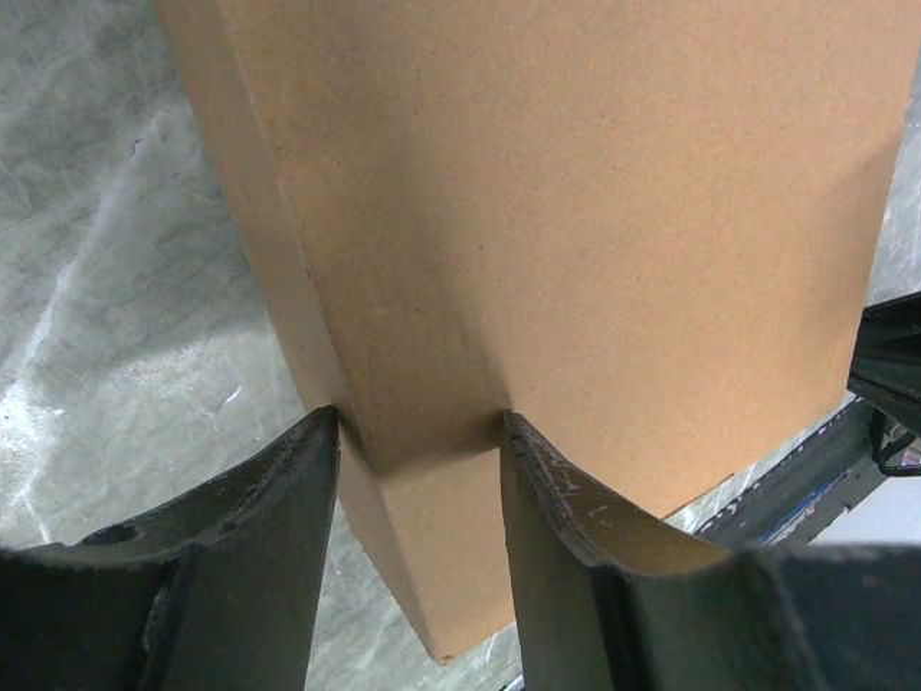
**Question:** What's the fingertip-to-target distance if the target is the box at (554,187) (millimeters)? Reply in plain English.
**Answer:** 62 mm.

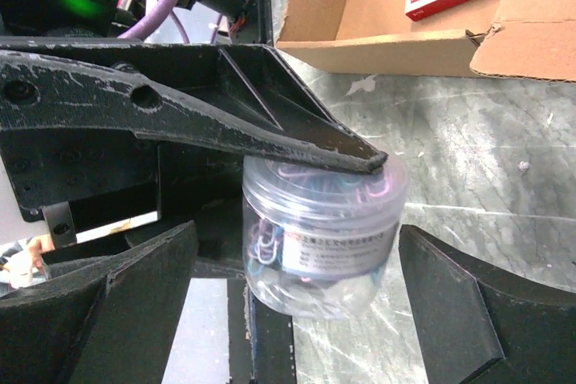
**Question:** What's the fingertip-to-target distance if the target is the cardboard at (552,39) (millimeters)? Reply in plain English.
**Answer:** 124 mm.

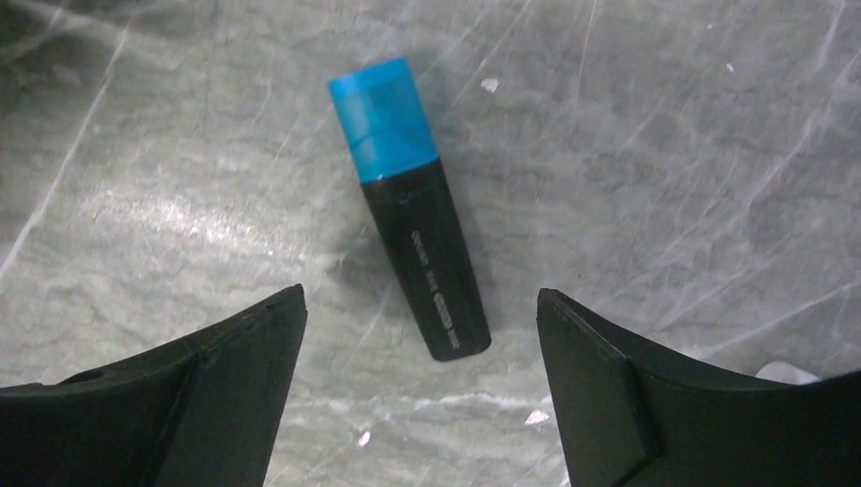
**Question:** What's the fingertip-to-target distance if the target is the black marker at (375,95) (millimeters)? Reply in plain English.
**Answer:** 66 mm.

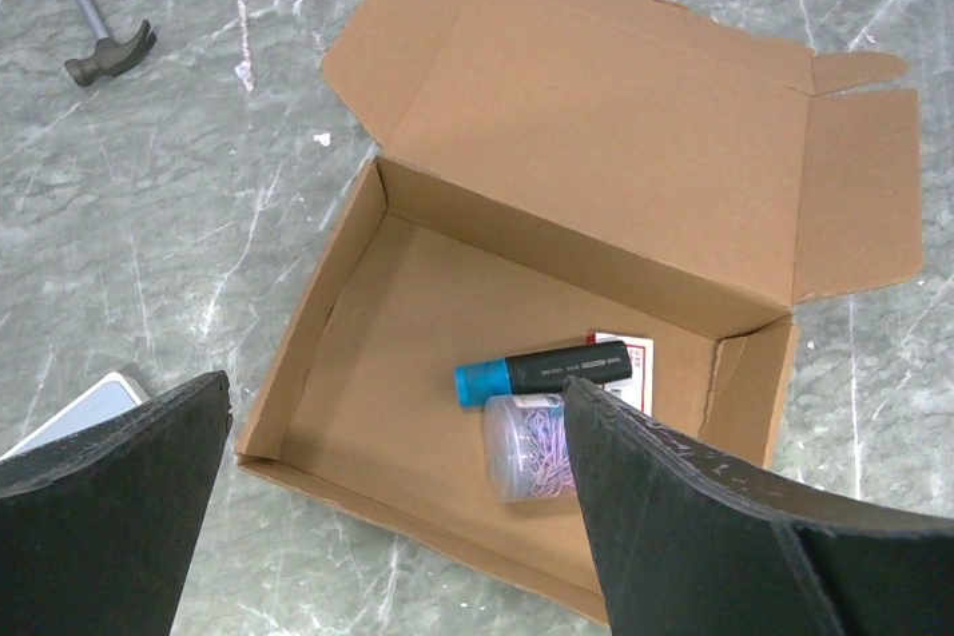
**Question:** What's the fingertip-to-target distance if the target is the hammer at (114,58) (millimeters)? Reply in plain English.
**Answer:** 381 mm.

